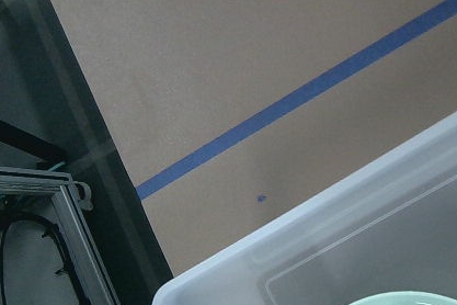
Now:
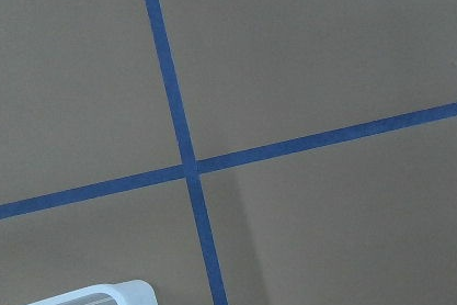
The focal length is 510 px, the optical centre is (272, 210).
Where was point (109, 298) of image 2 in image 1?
out of view
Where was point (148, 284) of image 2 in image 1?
out of view
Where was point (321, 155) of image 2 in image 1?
out of view
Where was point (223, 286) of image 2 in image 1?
out of view
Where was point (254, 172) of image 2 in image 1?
out of view
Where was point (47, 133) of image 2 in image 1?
out of view
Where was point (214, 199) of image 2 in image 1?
out of view
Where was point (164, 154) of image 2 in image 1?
out of view
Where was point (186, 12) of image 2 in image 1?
out of view
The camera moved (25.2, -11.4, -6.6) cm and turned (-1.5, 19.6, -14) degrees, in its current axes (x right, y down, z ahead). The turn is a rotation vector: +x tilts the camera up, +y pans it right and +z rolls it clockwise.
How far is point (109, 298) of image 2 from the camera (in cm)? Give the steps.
Match in image 1: out of view, so can't triangulate
Depth by eye ≈ 36.8 cm
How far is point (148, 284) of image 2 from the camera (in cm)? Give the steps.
Match in image 1: out of view, so can't triangulate
Depth by eye ≈ 36.4 cm
